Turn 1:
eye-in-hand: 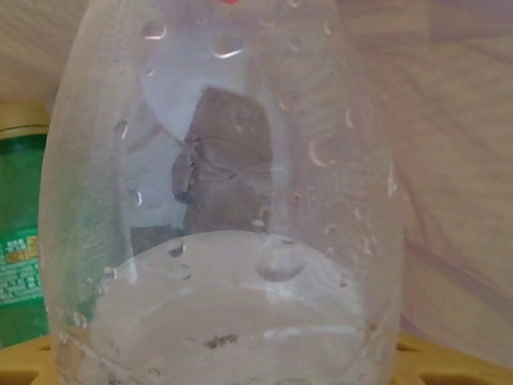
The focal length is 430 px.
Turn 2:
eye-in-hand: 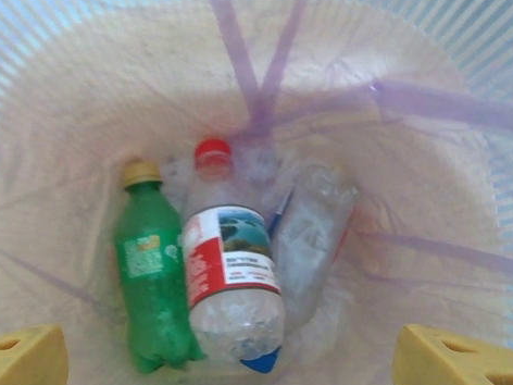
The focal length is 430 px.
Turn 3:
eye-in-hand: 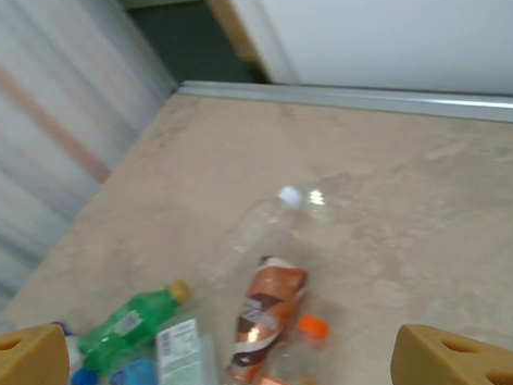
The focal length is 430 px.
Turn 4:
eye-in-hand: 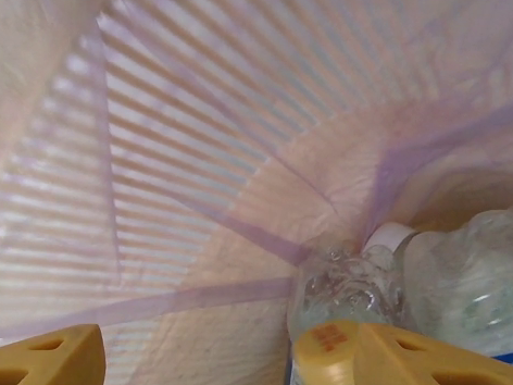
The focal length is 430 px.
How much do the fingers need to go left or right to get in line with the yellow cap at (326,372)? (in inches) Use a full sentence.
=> To line the gripper up with the yellow cap at (326,372), it needs to move 1.3 in right.
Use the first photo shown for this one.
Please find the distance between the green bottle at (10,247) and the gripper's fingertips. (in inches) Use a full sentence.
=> From the fingertips, the distance to the green bottle at (10,247) comes to 5.3 in.
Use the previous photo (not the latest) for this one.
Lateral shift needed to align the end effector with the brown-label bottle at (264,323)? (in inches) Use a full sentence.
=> Lining my fingers up with the brown-label bottle at (264,323) takes a sideways move of 1.4 in right.
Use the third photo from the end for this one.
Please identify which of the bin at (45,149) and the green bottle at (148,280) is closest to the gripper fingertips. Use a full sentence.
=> In the comparison of the bin at (45,149) and the green bottle at (148,280), the gripper's nearest is the bin.
